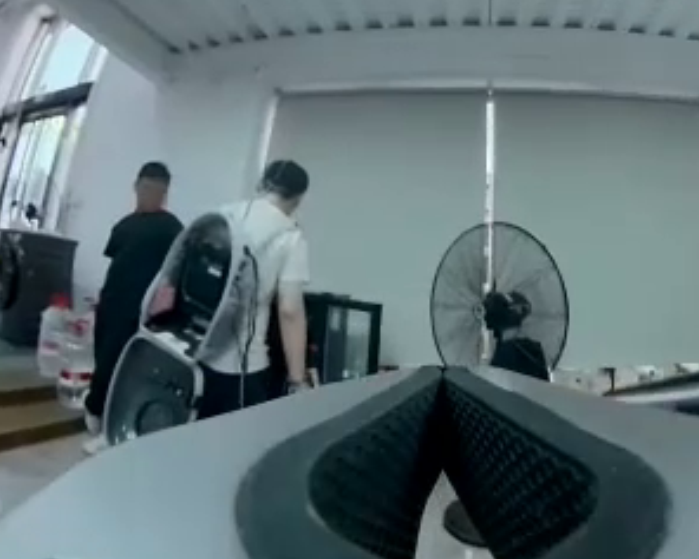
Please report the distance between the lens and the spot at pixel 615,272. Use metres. 1.90m.
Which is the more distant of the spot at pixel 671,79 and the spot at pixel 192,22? The spot at pixel 192,22.
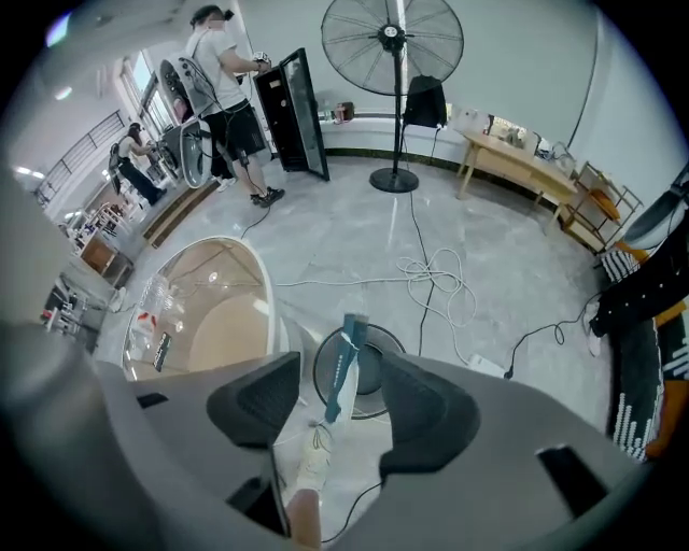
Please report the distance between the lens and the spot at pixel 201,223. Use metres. 1.33m.
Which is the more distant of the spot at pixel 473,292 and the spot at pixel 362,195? The spot at pixel 362,195.
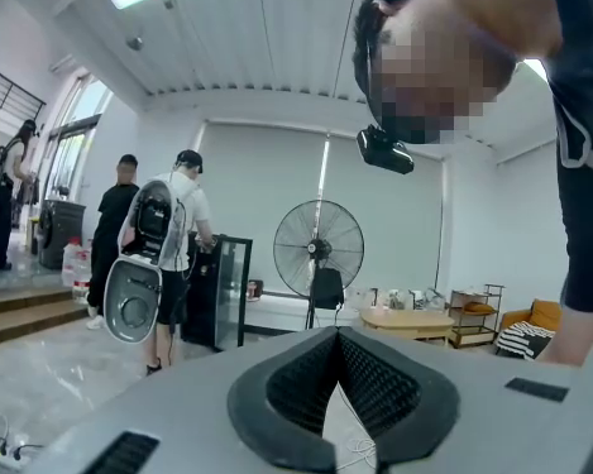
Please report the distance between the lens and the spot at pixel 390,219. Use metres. 2.19m.
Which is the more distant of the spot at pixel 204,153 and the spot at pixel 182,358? The spot at pixel 204,153.
